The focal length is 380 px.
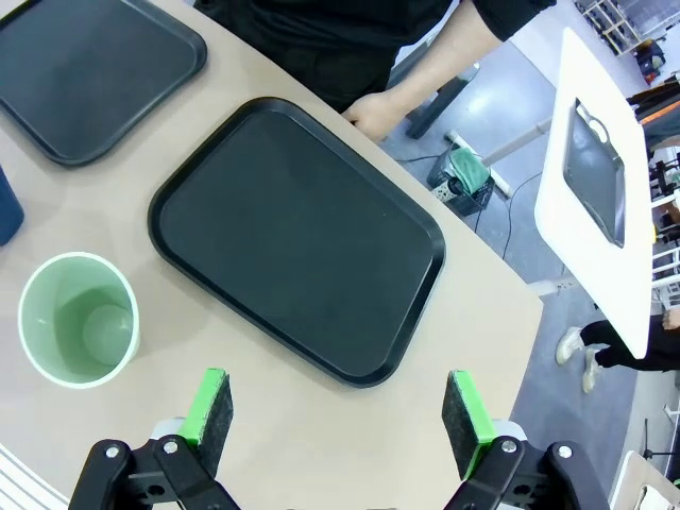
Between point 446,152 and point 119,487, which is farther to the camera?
point 446,152

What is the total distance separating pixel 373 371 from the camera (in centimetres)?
44.8

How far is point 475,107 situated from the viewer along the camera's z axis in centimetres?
205.6

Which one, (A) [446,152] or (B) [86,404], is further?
(A) [446,152]

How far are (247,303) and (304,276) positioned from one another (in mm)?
75

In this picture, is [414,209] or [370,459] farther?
[414,209]

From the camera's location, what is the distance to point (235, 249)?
16.27 inches

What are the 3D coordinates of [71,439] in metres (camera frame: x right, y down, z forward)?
(-0.275, 0.179, 0.291)

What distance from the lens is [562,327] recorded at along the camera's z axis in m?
1.90

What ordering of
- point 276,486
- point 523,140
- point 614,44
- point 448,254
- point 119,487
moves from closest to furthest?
point 119,487 → point 276,486 → point 448,254 → point 523,140 → point 614,44

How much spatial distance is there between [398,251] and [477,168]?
57.01 inches

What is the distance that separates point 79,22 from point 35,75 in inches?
4.38

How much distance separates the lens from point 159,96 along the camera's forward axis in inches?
16.20

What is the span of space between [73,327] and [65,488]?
180 mm

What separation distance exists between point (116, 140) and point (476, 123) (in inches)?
81.04

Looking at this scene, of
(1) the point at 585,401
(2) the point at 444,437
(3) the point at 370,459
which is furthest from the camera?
(1) the point at 585,401

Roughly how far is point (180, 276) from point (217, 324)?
0.07 m

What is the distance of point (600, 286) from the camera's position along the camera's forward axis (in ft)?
2.46

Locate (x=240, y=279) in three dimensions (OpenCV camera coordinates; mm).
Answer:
(-109, 18, 407)

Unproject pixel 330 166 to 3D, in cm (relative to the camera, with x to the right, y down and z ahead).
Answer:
(-1.3, -12.8, 49.2)

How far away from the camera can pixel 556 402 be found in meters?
1.75

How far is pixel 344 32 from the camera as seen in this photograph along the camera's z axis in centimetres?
43.7

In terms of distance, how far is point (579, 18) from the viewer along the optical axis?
3764 millimetres
